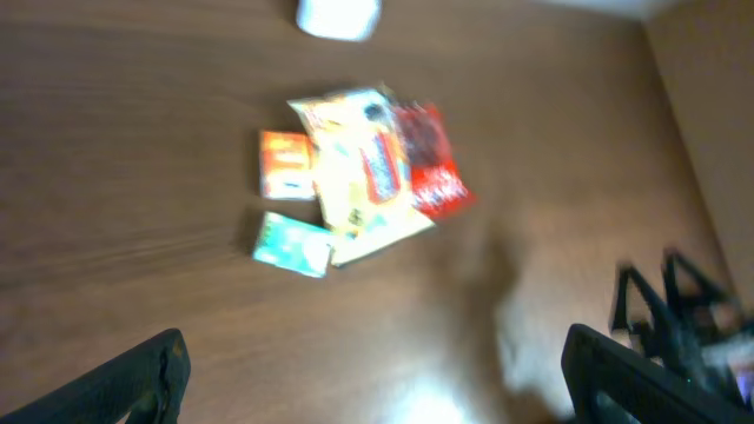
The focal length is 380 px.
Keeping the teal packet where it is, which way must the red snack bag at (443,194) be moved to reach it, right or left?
left

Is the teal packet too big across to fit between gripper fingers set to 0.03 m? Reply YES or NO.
YES

